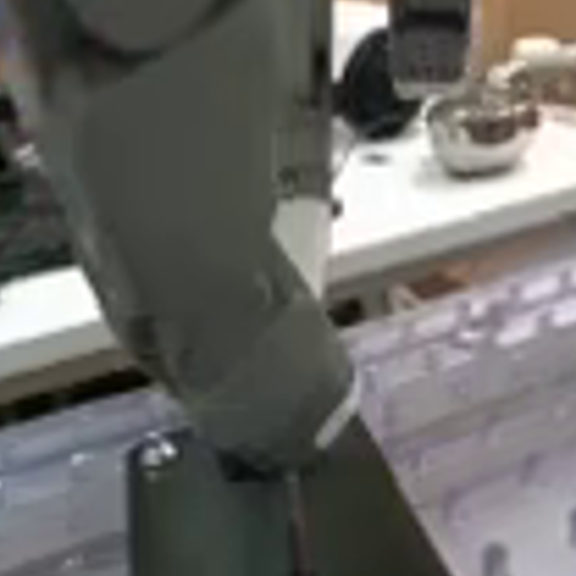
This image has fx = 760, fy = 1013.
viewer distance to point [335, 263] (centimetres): 61.1
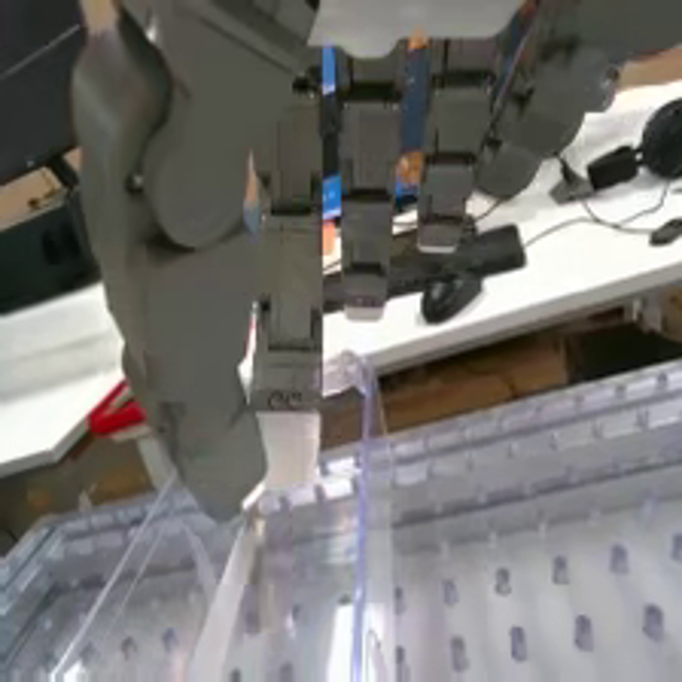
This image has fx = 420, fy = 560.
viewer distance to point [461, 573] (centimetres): 21.0
